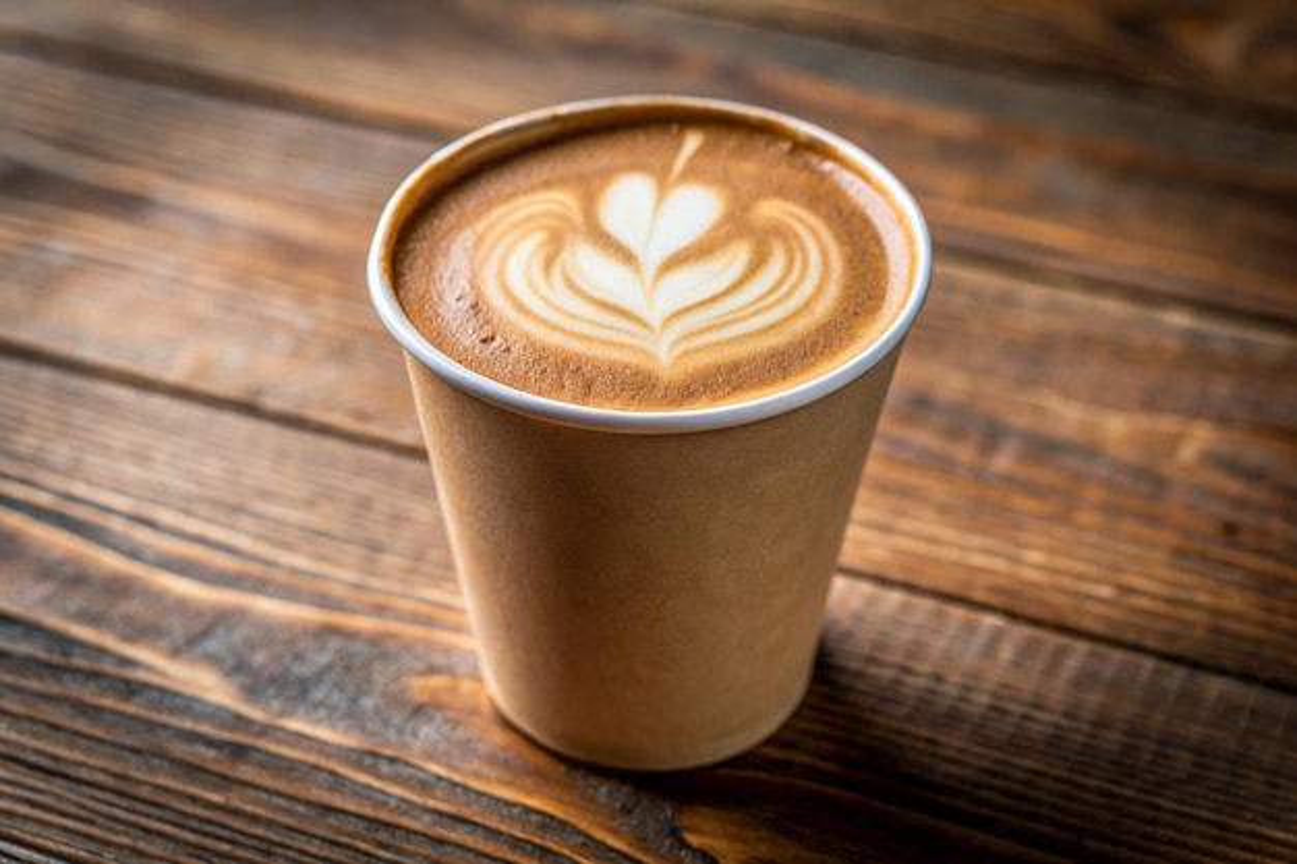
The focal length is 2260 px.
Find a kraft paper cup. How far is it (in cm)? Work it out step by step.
Position in the image: (643, 506)
Edges: (599, 102), (674, 767)
Span in the image = √((674 - 599)² + (767 - 102)²) = 669 px
Real span ≈ 10.4 cm
Depth = focal length · real span / span in the image = 2260 · 10.4 / 669 = 35.1 cm
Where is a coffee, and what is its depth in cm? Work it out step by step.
Position in the image: (649, 402)
Edges: (643, 763), (655, 98)
Span in the image = √((655 - 643)² + (763 - 98)²) = 665 px
Real span ≈ 10.4 cm
Depth = focal length · real span / span in the image = 2260 · 10.4 / 665 = 35.3 cm
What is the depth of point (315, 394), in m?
0.461
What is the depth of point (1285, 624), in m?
0.412
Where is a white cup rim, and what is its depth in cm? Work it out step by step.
Position in the image: (620, 415)
Edges: (367, 274), (931, 274)
Span in the image = 931 - 367 = 564 px
Real span ≈ 8.3 cm
Depth = focal length · real span / span in the image = 2260 · 8.3 / 564 = 33.3 cm
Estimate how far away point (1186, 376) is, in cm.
46.4
